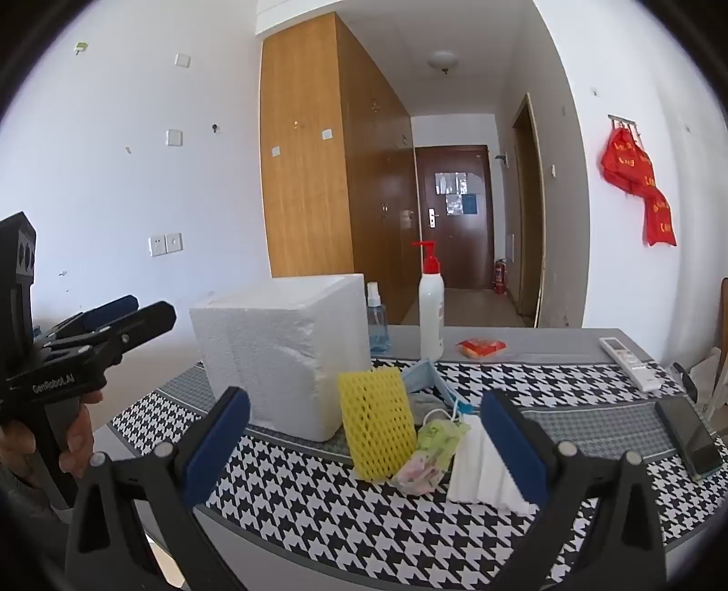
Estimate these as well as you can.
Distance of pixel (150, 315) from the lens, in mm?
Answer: 126 millimetres.
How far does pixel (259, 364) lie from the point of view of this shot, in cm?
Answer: 28.1 centimetres.
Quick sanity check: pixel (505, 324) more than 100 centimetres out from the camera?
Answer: Yep.
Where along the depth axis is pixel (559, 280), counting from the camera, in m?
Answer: 1.465 metres.
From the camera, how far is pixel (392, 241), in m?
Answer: 2.361 metres.
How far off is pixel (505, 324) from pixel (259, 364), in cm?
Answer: 261.1 centimetres.
